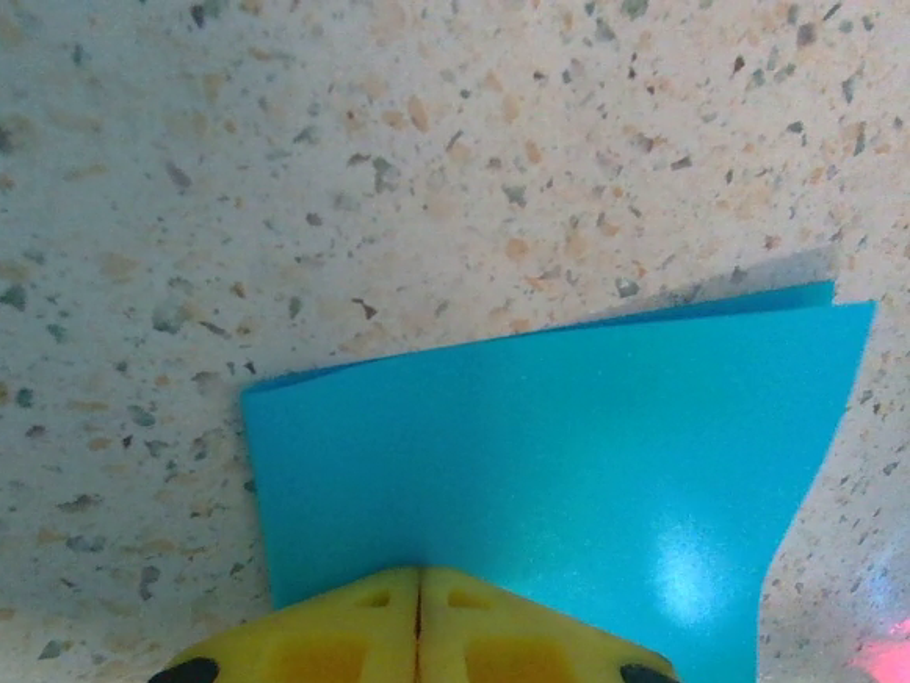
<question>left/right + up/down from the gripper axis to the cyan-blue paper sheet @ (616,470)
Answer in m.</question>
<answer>0.03 meters right / 0.01 meters up.</answer>
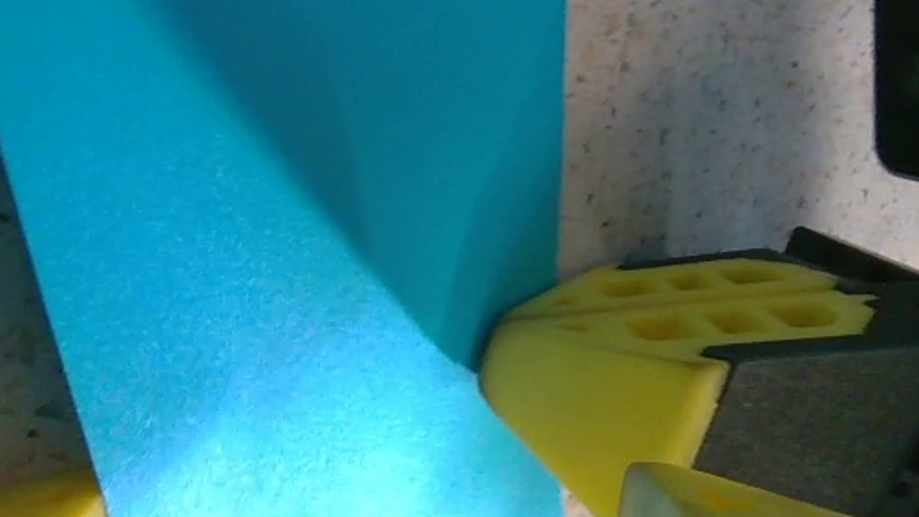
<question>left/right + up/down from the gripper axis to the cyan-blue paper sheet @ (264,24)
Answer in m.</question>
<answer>0.02 meters left / 0.06 meters up.</answer>
